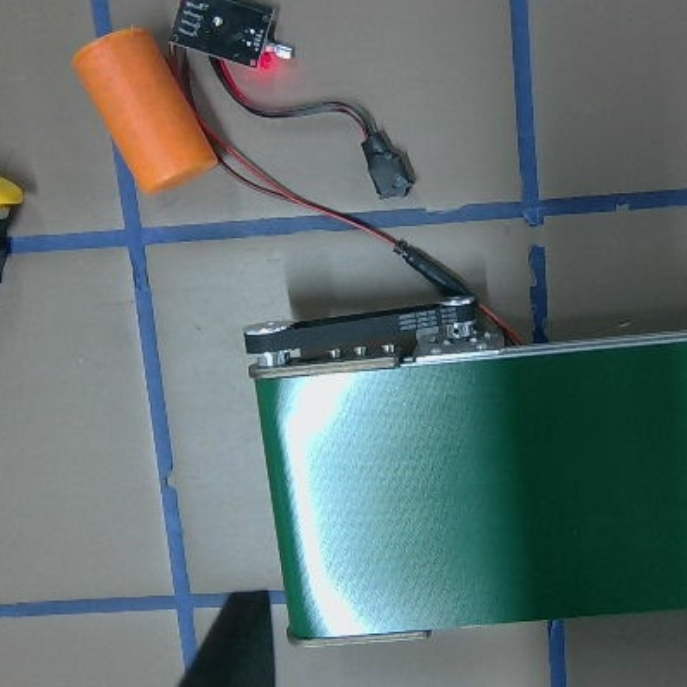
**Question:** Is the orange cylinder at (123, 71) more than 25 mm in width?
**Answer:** Yep.

